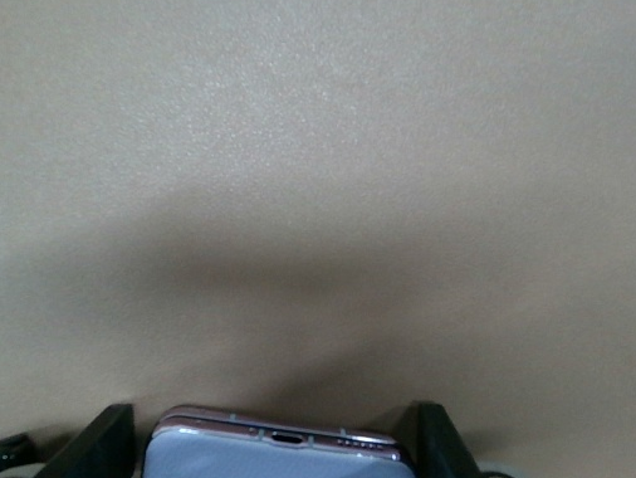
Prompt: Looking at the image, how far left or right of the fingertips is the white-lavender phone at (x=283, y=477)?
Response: right: 0.5 cm

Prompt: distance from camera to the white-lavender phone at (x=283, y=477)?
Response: ~12.8 cm

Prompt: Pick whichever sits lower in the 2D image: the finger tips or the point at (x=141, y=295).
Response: the finger tips

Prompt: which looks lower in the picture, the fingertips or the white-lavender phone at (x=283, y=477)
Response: the white-lavender phone at (x=283, y=477)

